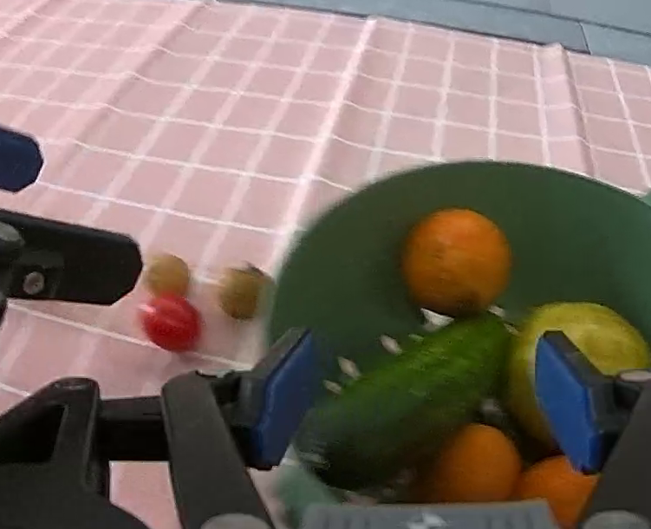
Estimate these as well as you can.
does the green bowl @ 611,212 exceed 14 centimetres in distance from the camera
yes
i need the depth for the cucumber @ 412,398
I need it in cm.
roughly 20.3 centimetres
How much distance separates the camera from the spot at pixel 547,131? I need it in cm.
roughly 44.8 centimetres
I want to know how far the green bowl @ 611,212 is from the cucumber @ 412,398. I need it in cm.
roughly 14.0 centimetres
